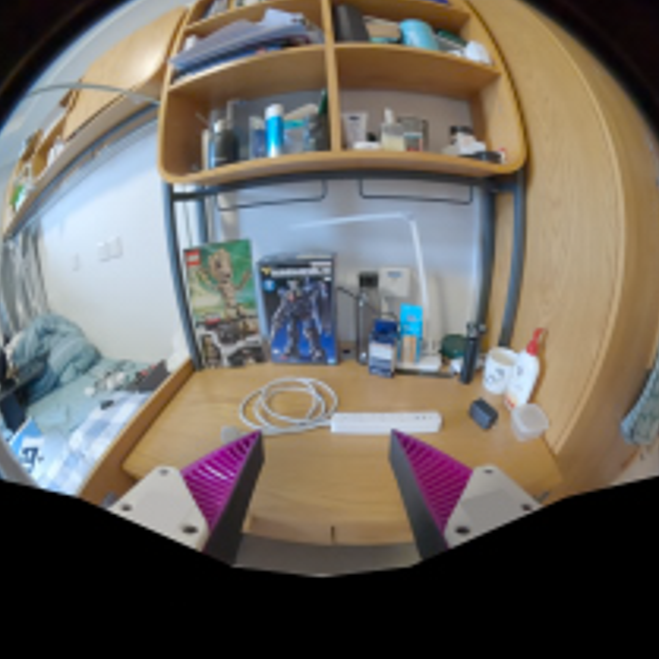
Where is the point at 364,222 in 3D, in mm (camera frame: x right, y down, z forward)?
(104, -317, 771)

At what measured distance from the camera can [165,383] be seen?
25.58 inches

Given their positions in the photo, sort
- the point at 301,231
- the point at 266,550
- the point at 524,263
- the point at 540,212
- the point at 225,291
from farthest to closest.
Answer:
the point at 266,550, the point at 301,231, the point at 225,291, the point at 524,263, the point at 540,212

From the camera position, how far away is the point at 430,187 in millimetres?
687

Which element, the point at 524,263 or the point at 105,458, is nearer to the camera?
the point at 105,458

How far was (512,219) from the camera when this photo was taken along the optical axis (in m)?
0.570

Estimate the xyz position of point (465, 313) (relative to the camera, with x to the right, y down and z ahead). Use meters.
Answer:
(0.458, -0.052, 0.853)

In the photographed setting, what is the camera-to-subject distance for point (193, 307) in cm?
71.3

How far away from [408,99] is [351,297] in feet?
2.163

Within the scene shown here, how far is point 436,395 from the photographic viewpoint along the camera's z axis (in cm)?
62.5

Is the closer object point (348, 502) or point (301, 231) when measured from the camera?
point (348, 502)

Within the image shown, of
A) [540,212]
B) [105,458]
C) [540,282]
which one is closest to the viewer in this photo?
[105,458]

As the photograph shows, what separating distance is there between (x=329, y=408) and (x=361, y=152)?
548 mm

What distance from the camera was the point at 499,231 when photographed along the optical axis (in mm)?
657

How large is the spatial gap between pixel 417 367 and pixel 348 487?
0.401m

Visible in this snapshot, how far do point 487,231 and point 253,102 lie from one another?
809 millimetres

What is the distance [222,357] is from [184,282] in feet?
0.817

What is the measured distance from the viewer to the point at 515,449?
1.397 feet

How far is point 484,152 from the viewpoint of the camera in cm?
42.4

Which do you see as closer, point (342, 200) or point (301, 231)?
point (342, 200)

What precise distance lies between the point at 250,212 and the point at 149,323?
66.6 centimetres

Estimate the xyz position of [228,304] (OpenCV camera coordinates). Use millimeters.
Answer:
(-279, -70, 727)

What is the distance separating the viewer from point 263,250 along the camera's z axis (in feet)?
2.728
